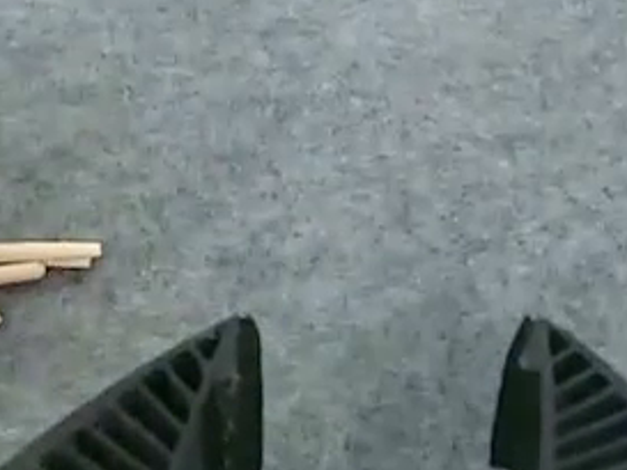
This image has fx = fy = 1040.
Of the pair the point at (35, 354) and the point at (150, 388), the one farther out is the point at (35, 354).
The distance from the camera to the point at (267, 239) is 304 millimeters.
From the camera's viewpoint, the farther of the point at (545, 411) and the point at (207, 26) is the point at (207, 26).
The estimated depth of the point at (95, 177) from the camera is 316 millimeters.
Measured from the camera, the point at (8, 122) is 328 millimeters away.
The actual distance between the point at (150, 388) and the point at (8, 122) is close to 231 millimeters.
